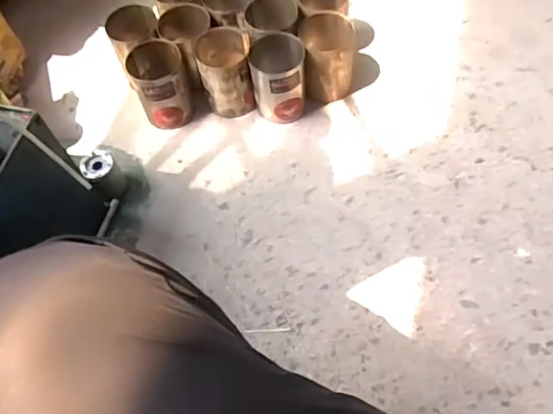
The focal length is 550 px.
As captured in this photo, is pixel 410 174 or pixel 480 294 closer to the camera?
pixel 480 294

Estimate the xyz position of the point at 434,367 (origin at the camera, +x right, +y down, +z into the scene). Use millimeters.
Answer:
(216, 220, 747)

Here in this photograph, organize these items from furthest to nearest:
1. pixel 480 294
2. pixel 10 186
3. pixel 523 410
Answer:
pixel 480 294 > pixel 523 410 > pixel 10 186

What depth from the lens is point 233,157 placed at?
94.4 cm

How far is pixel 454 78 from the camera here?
0.993 meters

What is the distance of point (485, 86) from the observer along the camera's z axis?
3.183 feet

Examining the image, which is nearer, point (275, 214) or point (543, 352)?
point (543, 352)

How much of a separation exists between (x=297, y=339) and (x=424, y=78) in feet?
1.748

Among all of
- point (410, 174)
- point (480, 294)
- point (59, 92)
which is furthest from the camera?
point (59, 92)

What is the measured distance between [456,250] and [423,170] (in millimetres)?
148

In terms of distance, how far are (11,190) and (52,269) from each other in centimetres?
36.6

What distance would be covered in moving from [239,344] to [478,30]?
0.907m

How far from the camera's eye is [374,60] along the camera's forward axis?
3.305 ft

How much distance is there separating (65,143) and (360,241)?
1.769 ft

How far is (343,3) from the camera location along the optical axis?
3.055 ft

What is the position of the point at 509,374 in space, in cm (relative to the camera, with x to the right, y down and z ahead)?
(31.8, 22.9, 74.7)

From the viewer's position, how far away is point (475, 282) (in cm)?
79.9

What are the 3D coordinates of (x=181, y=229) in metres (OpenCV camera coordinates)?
(-0.153, 0.036, 0.879)

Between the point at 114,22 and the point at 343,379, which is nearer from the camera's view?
the point at 343,379

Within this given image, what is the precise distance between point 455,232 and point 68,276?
0.658m

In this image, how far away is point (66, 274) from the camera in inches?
13.02

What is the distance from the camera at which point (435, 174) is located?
899mm

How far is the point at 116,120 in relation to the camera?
3.264 ft
